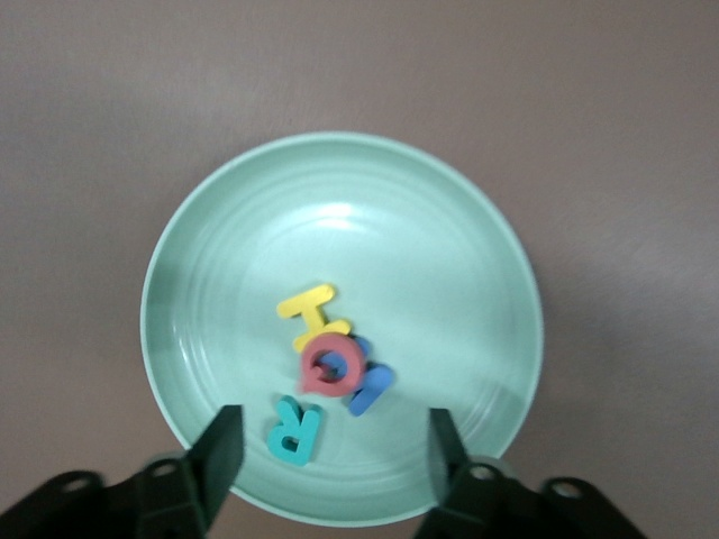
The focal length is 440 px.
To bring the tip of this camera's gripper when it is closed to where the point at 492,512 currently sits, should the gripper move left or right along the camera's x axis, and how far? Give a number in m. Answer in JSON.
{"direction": "right", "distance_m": 0.039}

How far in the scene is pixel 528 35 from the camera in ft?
0.691

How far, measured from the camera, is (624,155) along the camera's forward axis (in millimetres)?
214

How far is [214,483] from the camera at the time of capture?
0.414ft

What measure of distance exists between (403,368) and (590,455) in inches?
4.50

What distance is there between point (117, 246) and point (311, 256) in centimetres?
11.4

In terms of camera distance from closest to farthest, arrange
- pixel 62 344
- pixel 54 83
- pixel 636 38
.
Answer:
pixel 636 38 → pixel 54 83 → pixel 62 344

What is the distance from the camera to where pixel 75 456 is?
0.881 ft

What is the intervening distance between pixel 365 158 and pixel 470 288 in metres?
0.083

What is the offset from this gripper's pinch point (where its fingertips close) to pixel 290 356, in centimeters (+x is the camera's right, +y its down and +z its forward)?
(-3.0, -1.7, 7.5)

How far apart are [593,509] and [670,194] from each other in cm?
18.1

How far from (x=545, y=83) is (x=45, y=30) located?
263 mm

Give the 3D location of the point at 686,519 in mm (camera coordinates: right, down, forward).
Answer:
(178, 135, 238)

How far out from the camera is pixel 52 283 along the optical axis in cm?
25.3

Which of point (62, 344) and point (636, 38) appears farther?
point (62, 344)

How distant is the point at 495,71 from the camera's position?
21.4 centimetres

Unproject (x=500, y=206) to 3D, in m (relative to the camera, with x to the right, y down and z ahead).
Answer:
(0.070, -0.035, 0.223)

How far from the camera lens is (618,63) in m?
0.209

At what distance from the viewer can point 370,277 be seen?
22.9cm

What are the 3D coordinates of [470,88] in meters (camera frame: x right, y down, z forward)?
(0.053, -0.093, 0.216)

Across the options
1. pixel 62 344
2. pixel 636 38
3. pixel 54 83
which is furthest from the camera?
pixel 62 344

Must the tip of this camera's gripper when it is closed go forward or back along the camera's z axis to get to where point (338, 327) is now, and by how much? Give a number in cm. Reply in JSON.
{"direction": "forward", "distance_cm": 6.5}

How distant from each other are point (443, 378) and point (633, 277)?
0.111 m

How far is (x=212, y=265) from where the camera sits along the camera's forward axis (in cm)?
23.1

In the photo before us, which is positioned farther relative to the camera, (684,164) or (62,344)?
(62,344)

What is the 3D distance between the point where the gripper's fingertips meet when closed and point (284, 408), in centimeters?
8.0

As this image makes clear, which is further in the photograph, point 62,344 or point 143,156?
point 62,344
